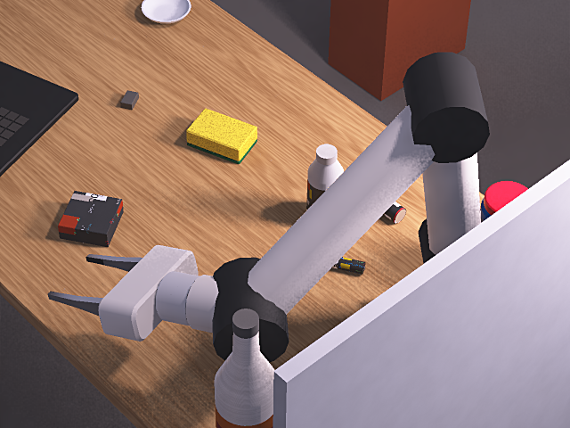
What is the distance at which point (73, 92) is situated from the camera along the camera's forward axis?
92.89 inches

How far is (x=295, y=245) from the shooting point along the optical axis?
176.4cm

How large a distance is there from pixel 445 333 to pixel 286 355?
33.9 centimetres

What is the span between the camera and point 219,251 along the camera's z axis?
84.18 inches

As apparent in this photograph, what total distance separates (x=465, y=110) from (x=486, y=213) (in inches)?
14.07

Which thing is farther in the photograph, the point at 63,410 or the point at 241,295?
the point at 63,410

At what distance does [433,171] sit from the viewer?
1.80m

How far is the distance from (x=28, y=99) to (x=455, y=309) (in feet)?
3.03

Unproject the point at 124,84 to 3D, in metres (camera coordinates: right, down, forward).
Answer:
(-0.261, -0.210, 2.393)

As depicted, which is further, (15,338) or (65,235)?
(15,338)

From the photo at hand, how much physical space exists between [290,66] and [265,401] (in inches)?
33.34

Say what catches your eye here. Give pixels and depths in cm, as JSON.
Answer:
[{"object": "box", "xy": [91, 218], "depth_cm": 214.2}, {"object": "block", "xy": [129, 100], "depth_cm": 234.6}]

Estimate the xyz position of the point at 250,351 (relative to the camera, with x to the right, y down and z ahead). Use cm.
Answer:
(-3.9, 15.7, 167.9)

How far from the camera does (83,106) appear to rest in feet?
7.72

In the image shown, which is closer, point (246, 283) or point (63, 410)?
point (246, 283)

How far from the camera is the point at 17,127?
7.543 feet

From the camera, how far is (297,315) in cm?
205.7

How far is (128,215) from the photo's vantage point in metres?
2.19
